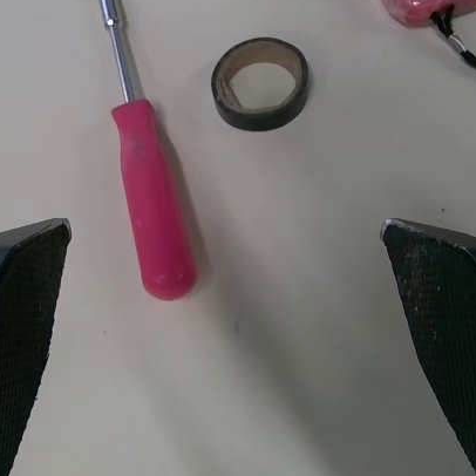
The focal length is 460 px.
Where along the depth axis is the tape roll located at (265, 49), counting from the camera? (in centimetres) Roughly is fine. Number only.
21
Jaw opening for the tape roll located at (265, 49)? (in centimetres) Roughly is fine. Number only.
4
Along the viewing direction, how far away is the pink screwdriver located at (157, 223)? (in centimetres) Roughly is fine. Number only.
18
